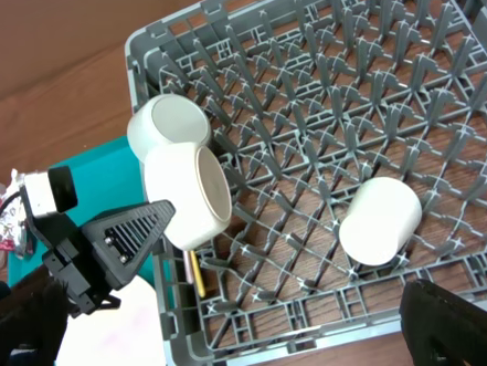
Input: Judging by the image, how wide do you think the white cup at (384, 212) is?
Output: roughly 6.6 centimetres
